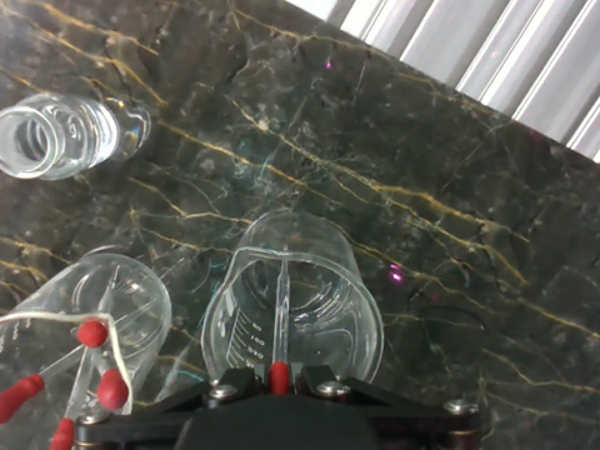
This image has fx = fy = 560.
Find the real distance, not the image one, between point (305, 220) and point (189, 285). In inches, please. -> 3.5 in
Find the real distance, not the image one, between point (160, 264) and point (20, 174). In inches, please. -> 4.5 in
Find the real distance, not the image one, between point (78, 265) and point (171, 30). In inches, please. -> 6.1 in
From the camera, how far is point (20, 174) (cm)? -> 27.2 cm
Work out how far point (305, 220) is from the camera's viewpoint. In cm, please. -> 35.3 cm
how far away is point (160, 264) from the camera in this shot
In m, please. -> 0.363 m
